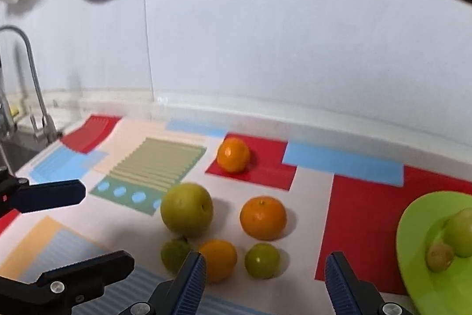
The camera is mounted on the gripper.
Input: Range to the green plate @ column 455, row 293 (cm)? Just the number.
Output: 18.9
Input: Range to the sink tap @ column 47, row 130 (cm)? Just the number.
Output: 39.0
Input: Range to the orange @ column 262, row 215 (cm)? Just the number.
Output: 23.1
Input: Range to the green round fruit @ column 262, row 259 (cm)? Just the number.
Output: 20.5
Input: I'm curious how wide the green round fruit @ column 262, row 259 is. (in cm) Just the number.
Output: 2.8
